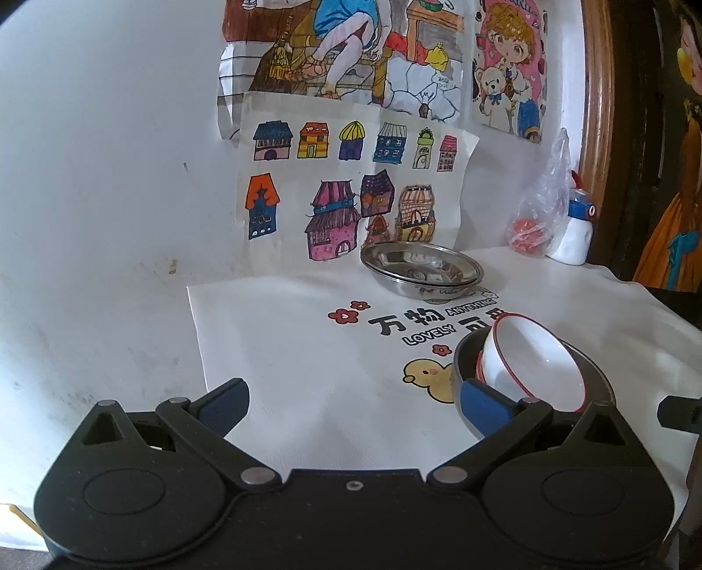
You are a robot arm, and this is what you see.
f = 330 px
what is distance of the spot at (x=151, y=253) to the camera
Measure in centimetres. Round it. 33
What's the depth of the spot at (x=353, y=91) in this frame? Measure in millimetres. 362
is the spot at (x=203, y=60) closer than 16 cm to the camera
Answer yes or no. No.
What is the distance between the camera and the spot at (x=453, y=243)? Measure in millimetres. 558
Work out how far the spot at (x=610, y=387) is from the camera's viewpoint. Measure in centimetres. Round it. 18
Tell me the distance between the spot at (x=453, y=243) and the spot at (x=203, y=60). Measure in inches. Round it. 19
